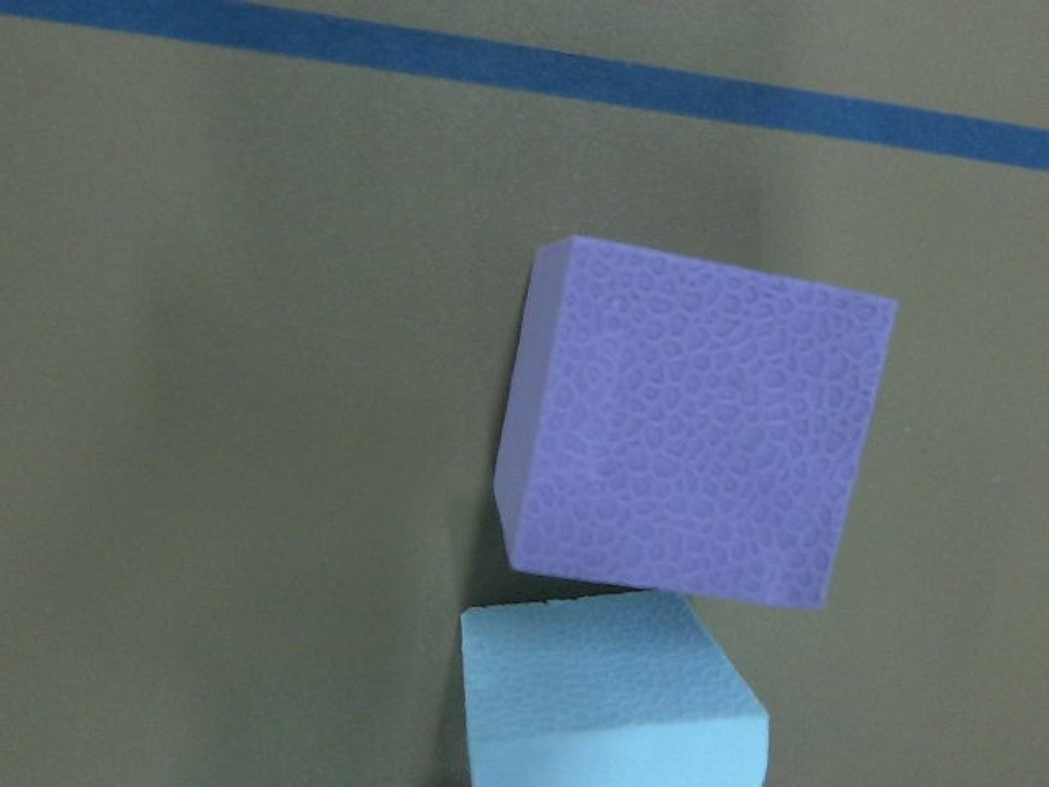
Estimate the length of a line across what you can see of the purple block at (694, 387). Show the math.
Real size: about 5.9 cm
Edge pixels: (654, 588), (719, 265)
Size in the image = sqrt((719 - 654)^2 + (588 - 265)^2) = 329 px
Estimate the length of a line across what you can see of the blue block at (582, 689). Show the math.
Real size: about 5.9 cm
Edge pixels: (464, 689), (749, 689)
Size in the image = 749 - 464 = 285 px
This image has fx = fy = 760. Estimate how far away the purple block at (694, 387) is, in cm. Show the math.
Depth = focal length * real size / size in the image = 760 * 5.9 / 329 = 13.6 cm
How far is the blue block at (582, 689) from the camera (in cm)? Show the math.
Depth = focal length * real size / size in the image = 760 * 5.9 / 285 = 15.7 cm
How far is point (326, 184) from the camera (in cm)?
17.8
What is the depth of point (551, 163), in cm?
18.3
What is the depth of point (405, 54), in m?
0.175
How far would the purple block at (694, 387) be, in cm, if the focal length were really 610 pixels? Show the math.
Depth = focal length * real size / size in the image = 610 * 5.9 / 329 = 10.9 cm
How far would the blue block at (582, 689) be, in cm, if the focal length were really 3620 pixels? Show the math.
Depth = focal length * real size / size in the image = 3620 * 5.9 / 285 = 74.9 cm
